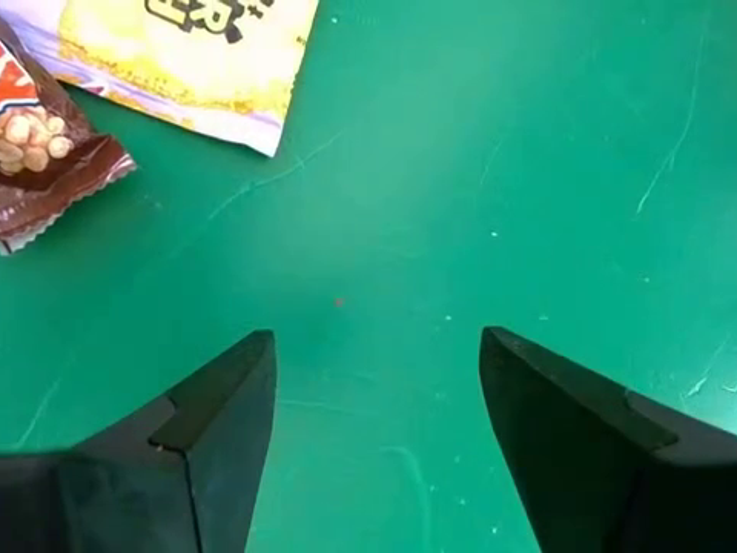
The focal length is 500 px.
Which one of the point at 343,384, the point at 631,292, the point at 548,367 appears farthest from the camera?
the point at 631,292

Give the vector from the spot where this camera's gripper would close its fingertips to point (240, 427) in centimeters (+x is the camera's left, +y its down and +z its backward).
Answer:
(2.2, 0.5, 3.2)

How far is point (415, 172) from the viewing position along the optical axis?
16.8 centimetres

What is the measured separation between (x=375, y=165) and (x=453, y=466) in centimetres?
10.6

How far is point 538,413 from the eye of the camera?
8.6 centimetres

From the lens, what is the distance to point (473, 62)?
0.17 meters

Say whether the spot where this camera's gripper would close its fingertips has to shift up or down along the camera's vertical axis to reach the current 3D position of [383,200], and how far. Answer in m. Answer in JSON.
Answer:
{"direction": "up", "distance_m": 0.043}

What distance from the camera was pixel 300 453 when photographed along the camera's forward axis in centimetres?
15.7

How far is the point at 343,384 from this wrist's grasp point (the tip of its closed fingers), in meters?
0.06

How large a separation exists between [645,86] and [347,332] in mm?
152

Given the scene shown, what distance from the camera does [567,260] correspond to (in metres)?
0.19

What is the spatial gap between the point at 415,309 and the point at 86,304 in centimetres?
10.1

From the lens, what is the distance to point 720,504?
0.05 meters

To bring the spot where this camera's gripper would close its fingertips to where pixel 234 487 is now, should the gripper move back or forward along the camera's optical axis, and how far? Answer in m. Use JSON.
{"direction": "back", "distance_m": 0.035}

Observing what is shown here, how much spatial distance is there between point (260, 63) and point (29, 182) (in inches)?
2.78

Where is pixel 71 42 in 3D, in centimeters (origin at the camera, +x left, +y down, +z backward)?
(7.8, -6.2, -12.5)

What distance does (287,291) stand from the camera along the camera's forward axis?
15.4 cm

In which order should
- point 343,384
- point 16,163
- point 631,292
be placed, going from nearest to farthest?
point 16,163, point 343,384, point 631,292

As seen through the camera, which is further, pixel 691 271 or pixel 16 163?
pixel 691 271

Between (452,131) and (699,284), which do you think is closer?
(452,131)

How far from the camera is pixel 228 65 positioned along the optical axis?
141 mm

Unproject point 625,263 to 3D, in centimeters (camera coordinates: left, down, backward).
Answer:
(-9.9, -0.5, -20.1)

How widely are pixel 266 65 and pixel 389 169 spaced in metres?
0.05

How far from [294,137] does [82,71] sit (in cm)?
6.0

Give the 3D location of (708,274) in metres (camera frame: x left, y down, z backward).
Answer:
(-0.140, -0.001, -0.217)

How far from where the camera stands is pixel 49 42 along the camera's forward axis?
0.12 metres

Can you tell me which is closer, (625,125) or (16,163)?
(16,163)
